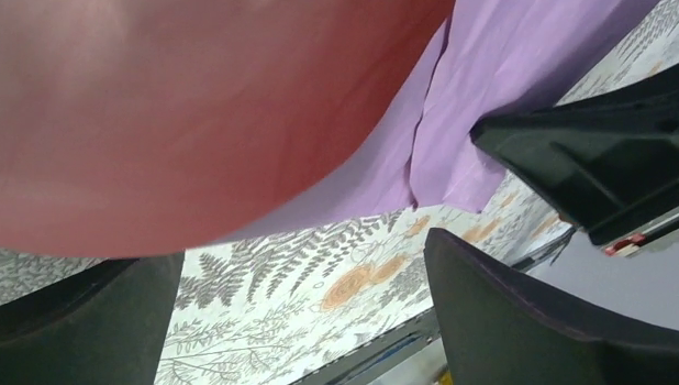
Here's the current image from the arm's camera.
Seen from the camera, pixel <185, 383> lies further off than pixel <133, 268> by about 0.129 m.
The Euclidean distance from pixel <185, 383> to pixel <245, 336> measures 0.037 m.
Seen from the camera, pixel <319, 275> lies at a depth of 0.249 m.
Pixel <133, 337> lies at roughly 0.107 m from the camera.
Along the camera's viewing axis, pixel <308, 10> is 0.115 m out.
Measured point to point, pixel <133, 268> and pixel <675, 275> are 0.898 m apart.
